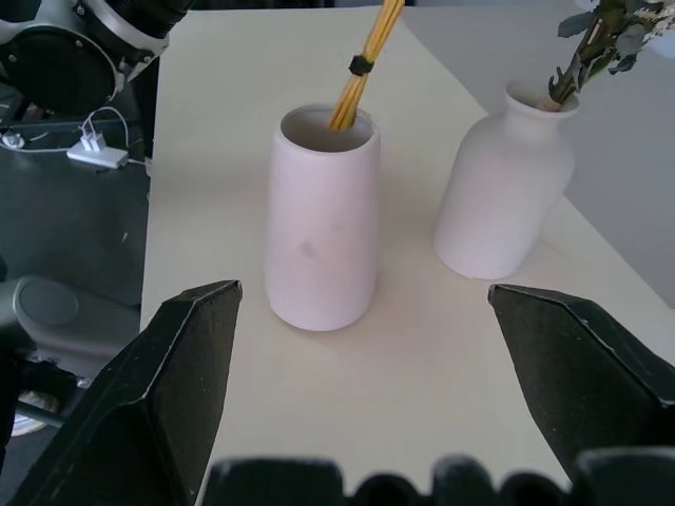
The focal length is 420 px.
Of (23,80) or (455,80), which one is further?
(455,80)

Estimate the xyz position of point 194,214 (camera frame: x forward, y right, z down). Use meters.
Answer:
(0.370, -0.122, -0.034)

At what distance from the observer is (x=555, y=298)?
0.078m

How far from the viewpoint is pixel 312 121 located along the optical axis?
244 mm

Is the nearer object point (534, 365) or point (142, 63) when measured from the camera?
point (534, 365)

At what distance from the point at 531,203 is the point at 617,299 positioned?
0.457 feet

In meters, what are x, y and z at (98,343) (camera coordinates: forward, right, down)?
(0.439, -0.249, 0.097)

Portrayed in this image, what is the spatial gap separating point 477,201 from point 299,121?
0.136 metres

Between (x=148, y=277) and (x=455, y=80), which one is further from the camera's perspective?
(x=455, y=80)

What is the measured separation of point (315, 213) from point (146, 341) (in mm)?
165

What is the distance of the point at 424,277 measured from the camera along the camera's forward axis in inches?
13.39

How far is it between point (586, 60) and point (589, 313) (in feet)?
0.683

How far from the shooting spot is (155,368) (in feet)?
0.200

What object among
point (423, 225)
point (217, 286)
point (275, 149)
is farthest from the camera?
point (423, 225)

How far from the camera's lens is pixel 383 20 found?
0.671 feet

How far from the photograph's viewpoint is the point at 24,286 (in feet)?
1.391

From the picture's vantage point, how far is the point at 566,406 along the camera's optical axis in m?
0.074

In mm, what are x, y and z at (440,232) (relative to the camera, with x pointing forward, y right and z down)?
(335, 87, -16)

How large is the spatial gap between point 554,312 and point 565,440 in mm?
23

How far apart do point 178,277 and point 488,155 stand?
24.1 cm

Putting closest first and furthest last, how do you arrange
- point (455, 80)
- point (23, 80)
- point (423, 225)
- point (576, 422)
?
point (576, 422) → point (23, 80) → point (423, 225) → point (455, 80)

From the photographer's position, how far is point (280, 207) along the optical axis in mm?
237

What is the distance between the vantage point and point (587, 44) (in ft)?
0.707
